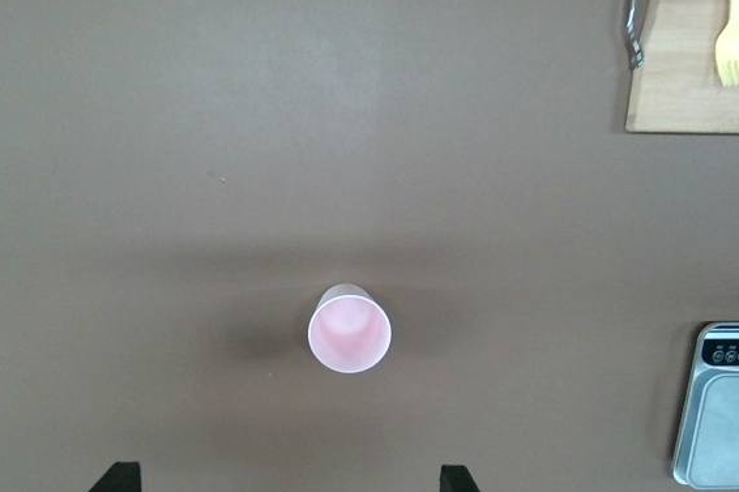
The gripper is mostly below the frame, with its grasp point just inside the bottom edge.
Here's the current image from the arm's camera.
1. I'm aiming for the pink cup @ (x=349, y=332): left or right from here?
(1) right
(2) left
1
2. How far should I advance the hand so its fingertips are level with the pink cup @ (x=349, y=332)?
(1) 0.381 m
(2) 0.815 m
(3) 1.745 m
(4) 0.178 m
1
